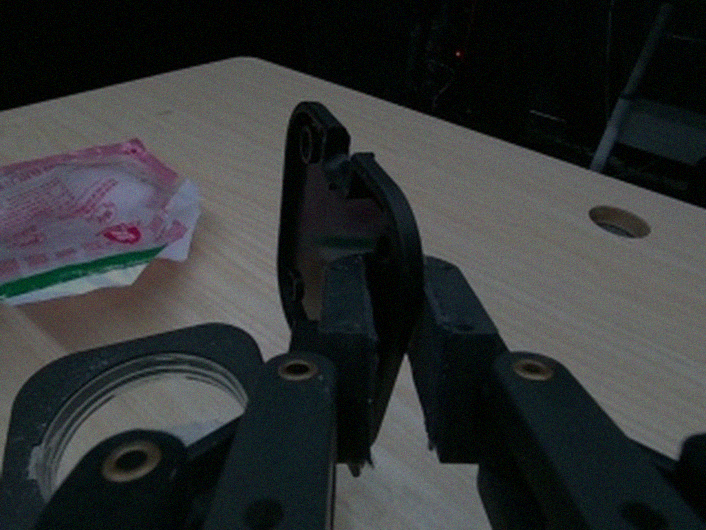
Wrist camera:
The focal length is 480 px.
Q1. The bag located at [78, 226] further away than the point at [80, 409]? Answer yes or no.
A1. Yes

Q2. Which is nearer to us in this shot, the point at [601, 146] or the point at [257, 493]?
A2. The point at [257, 493]

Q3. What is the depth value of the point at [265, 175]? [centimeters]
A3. 42 cm

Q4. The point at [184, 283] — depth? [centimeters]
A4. 30 cm

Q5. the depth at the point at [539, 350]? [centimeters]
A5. 29 cm

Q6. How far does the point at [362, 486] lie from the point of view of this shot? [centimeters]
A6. 21 cm

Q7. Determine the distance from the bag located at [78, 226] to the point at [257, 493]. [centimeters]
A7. 27 cm

